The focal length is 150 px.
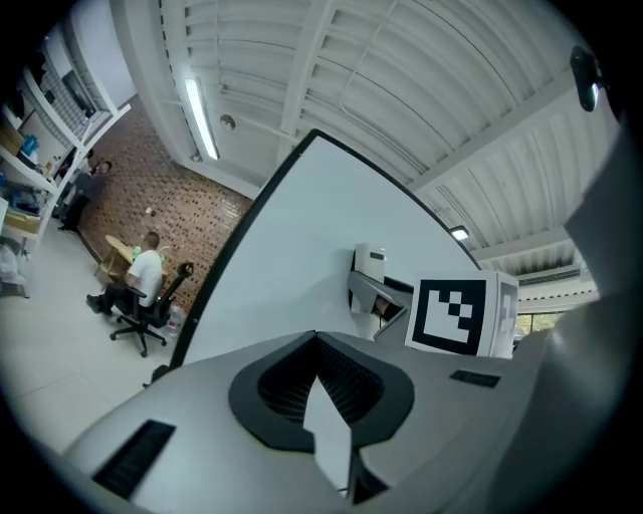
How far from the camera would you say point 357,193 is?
324 mm

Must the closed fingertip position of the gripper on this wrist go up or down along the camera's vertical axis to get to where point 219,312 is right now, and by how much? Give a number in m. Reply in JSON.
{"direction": "down", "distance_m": 0.039}

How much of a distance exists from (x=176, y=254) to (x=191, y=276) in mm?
451

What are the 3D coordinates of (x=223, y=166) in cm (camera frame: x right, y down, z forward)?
(-176.0, -161.5, 236.6)

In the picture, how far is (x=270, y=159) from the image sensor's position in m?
2.025

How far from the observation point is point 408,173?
1437 mm

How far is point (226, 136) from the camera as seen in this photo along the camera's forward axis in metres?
1.786

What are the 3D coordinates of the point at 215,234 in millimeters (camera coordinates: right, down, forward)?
(-1621, -280, 2152)

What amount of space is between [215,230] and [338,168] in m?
2.497

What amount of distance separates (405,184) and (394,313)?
195.1 cm

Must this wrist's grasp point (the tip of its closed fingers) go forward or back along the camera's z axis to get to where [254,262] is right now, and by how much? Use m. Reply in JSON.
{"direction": "forward", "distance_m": 0.119}

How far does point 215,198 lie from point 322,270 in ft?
9.224

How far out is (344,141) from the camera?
4.650 ft

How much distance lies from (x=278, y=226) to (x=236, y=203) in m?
2.599

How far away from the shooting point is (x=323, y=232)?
27.9 cm

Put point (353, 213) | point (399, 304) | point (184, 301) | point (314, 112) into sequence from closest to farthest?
point (399, 304) < point (353, 213) < point (314, 112) < point (184, 301)

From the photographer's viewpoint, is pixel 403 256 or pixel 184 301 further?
pixel 184 301

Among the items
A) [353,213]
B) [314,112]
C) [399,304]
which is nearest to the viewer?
[399,304]

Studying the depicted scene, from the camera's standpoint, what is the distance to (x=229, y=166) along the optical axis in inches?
94.56

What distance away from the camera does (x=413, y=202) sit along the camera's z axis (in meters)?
0.395

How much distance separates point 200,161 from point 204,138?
1.224 meters

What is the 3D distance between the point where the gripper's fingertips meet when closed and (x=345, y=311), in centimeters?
17.3

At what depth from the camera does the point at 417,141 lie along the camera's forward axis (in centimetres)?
108.4

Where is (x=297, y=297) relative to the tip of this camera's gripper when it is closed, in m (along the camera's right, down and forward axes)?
(-0.040, 0.022, 0.134)

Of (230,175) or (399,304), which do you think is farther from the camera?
(230,175)

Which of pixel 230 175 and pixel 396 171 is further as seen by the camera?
pixel 230 175

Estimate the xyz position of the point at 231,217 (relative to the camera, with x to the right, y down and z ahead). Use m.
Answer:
(-1.413, -0.572, 2.283)
